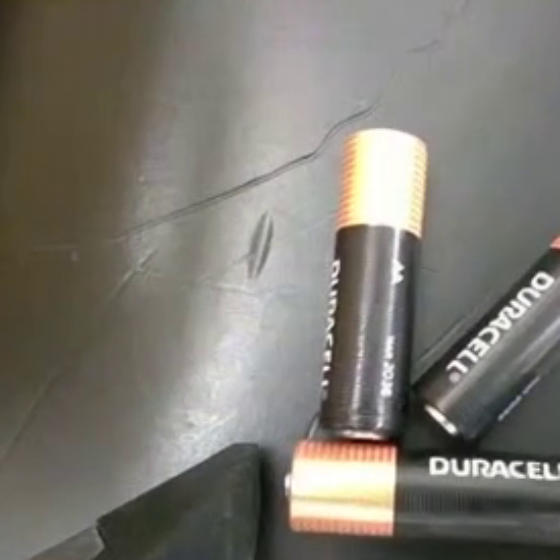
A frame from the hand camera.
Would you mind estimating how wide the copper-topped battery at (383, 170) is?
approx. 1.4 cm
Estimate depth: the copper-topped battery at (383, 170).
approx. 10.9 cm
